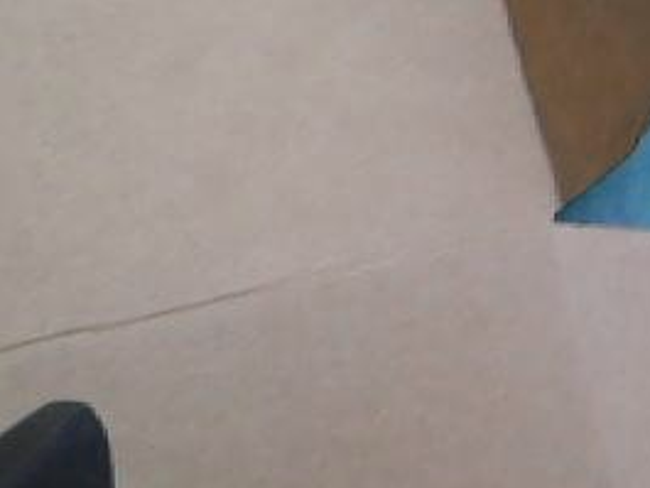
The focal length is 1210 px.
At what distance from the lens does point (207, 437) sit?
0.978 feet

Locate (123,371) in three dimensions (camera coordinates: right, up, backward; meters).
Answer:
(-0.048, -0.030, -0.302)

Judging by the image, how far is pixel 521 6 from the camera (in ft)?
0.986

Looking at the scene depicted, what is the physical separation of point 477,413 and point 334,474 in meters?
0.037

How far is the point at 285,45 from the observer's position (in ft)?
1.022

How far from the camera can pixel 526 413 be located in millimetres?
291

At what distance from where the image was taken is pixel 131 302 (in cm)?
30.5

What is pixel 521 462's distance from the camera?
290 mm

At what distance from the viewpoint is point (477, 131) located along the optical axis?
11.94 inches

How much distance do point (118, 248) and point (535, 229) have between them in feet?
0.338

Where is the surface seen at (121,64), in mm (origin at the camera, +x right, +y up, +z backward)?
(-51, 46, -315)

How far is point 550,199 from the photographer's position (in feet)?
0.981

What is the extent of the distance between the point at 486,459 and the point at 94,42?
0.473ft

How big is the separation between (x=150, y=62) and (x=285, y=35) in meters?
0.035

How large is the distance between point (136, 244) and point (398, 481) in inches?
3.41

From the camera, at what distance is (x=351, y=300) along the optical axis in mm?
300

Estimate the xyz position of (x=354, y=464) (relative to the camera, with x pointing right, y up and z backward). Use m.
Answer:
(0.007, -0.053, -0.294)

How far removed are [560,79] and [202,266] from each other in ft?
0.325
